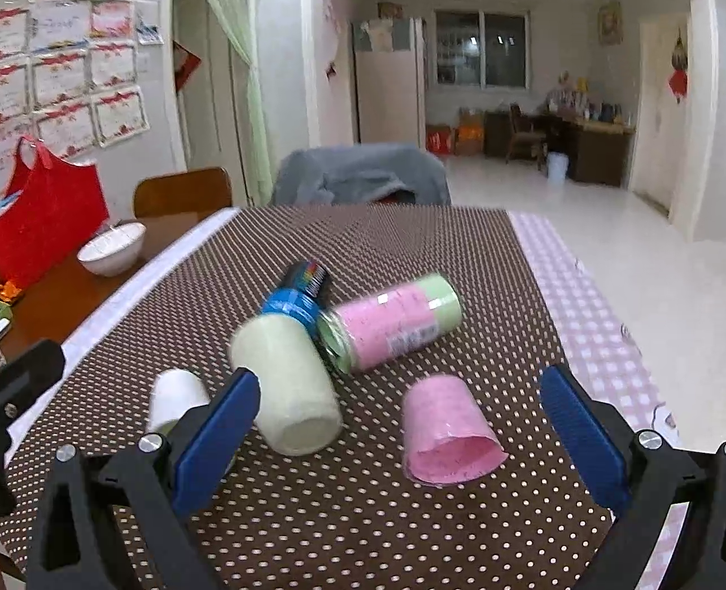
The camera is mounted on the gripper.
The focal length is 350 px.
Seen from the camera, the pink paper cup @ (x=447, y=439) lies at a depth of 20.6 cm.
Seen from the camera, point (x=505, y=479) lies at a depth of 22.4 cm.
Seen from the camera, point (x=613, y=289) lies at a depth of 156.4 cm.
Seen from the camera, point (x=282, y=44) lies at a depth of 184.2 cm.
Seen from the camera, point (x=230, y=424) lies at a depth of 9.3 cm.
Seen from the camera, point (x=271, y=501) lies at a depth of 22.8 cm.
